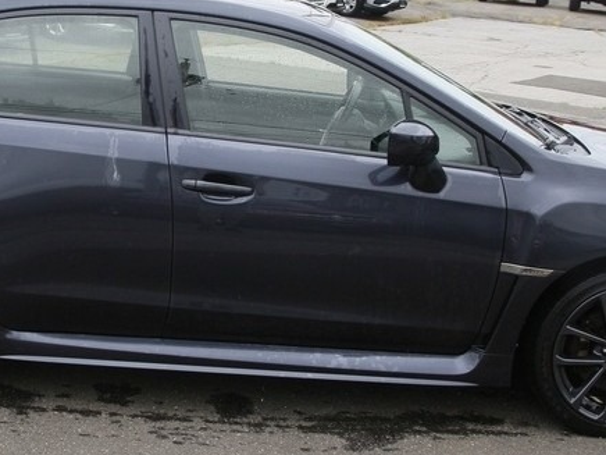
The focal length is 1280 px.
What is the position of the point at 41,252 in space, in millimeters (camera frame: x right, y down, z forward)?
(-968, 93, 4669)

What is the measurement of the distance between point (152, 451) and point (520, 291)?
1481mm

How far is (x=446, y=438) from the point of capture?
4.87 metres

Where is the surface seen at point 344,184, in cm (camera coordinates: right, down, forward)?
(15, -16, 469)

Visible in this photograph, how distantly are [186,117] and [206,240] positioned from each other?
46 centimetres

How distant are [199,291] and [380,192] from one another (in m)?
0.76

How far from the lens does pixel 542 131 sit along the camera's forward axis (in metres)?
5.39

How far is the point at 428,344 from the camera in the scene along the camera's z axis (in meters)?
4.87

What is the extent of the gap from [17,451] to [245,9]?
6.06 ft

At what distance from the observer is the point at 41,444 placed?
4.53m

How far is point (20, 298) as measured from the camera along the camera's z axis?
472 cm

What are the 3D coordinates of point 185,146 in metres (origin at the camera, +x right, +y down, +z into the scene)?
(-0.43, -0.30, 4.67)

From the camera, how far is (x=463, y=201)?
4.74 meters

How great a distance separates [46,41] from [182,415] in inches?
59.8

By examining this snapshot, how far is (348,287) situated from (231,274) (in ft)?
1.43

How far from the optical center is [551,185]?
15.8 ft

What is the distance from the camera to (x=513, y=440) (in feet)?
16.1

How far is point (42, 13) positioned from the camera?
478cm
